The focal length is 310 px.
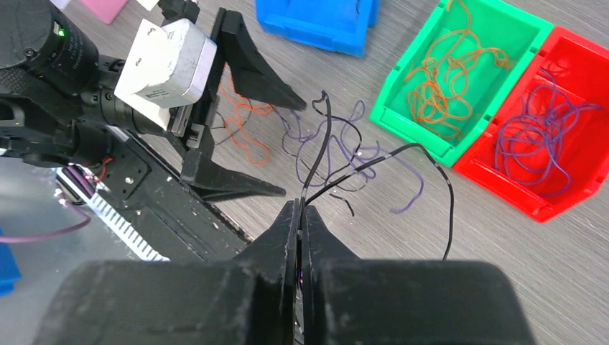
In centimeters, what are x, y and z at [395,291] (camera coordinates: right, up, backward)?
(0.9, -1.2, -3.2)

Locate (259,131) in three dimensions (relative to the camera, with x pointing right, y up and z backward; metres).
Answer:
(-0.070, 0.062, -0.465)

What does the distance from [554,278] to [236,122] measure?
0.470m

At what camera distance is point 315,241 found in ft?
0.309

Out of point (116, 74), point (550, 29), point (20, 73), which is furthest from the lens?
point (550, 29)

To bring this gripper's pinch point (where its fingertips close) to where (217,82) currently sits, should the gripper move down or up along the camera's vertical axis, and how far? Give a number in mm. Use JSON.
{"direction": "up", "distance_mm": 92}

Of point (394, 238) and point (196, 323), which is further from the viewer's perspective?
point (394, 238)

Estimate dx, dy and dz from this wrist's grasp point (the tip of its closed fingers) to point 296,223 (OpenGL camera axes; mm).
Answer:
(0, -1, 36)

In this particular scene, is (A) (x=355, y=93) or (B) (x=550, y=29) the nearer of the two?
(B) (x=550, y=29)

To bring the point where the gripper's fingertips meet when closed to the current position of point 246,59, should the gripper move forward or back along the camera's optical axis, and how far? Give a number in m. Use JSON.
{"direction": "forward", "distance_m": 0.111}

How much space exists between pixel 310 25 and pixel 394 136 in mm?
187

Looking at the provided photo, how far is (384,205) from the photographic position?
1.385 ft

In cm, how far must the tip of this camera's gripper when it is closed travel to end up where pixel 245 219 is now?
32.1

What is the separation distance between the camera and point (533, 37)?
34.8cm

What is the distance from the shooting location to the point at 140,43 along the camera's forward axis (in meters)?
0.172

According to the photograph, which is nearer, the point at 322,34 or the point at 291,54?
the point at 322,34

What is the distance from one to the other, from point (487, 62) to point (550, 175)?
0.166m

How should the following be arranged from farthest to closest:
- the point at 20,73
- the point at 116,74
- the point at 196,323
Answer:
the point at 116,74
the point at 20,73
the point at 196,323

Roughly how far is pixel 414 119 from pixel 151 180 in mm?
403

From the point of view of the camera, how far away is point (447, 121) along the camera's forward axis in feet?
1.358

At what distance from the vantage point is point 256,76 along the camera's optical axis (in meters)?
0.282

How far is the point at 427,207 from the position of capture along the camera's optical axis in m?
0.412

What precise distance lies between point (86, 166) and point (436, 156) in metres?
0.519

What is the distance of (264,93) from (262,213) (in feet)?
0.653

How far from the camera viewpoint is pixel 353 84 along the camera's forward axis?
0.447m

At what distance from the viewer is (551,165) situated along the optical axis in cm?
38.6

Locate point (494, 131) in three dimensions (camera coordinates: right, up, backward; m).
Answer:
(0.204, 0.046, -0.334)
